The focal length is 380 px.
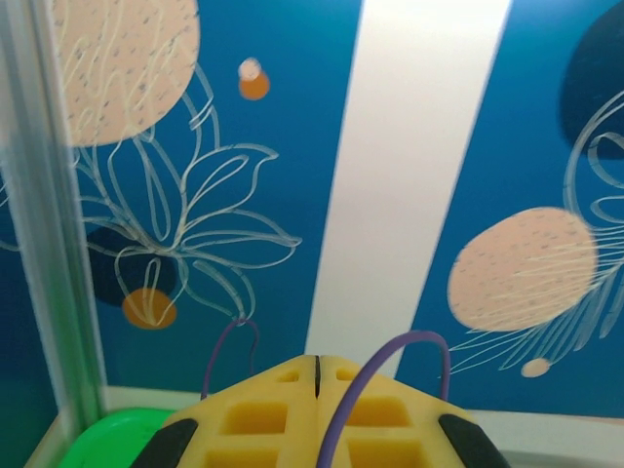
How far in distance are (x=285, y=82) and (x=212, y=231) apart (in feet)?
0.546

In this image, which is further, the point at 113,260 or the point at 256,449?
the point at 113,260

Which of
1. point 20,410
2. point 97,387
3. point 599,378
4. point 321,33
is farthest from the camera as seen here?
point 599,378

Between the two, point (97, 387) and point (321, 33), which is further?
point (97, 387)

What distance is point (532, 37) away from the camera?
1.074ft

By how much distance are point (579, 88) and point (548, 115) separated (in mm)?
33

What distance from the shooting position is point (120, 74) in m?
0.330

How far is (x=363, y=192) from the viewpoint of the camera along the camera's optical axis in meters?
0.387

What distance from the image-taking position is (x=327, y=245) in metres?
0.412

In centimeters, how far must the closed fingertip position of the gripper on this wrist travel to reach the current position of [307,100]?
29.6

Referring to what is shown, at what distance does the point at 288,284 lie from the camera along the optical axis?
0.433 m

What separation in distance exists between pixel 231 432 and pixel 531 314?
49.6cm

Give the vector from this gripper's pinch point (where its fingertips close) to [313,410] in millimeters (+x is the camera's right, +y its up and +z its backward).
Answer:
(-1, 4, 27)

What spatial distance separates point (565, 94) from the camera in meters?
0.349

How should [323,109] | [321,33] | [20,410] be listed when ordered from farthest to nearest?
1. [20,410]
2. [323,109]
3. [321,33]

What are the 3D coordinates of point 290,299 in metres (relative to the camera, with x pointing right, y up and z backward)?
(-0.026, -0.076, -0.443)

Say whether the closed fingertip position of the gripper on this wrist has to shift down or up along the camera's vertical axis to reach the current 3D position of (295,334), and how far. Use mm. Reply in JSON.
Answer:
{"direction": "down", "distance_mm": 89}

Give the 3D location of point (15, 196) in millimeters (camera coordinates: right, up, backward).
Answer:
(-260, 32, -331)

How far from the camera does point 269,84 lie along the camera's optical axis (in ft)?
1.110

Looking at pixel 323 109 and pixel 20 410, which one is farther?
pixel 20 410

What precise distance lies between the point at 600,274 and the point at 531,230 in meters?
0.114

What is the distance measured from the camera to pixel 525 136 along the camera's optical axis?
366 mm

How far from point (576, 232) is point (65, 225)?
534 millimetres

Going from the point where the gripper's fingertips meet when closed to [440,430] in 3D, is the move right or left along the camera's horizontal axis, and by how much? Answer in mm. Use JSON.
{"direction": "right", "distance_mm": 18}

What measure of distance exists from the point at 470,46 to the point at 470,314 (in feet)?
0.976

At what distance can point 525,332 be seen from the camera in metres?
0.480

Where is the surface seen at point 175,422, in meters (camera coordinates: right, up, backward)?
(-0.023, -0.031, -0.063)
